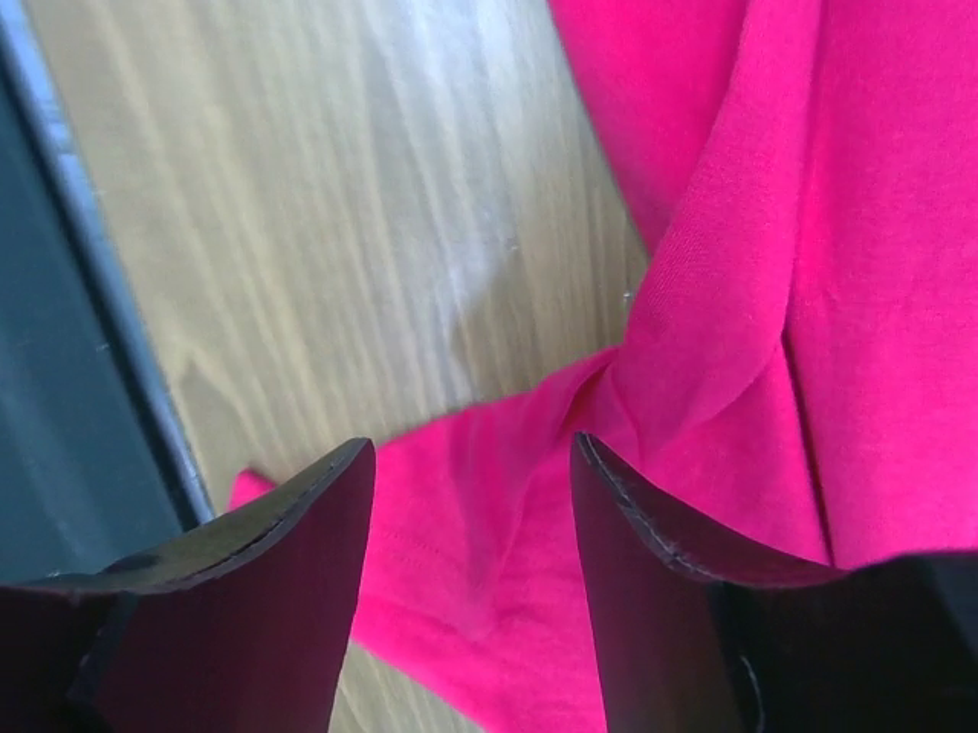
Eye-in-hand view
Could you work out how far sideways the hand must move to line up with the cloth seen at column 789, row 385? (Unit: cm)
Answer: right: 8 centimetres
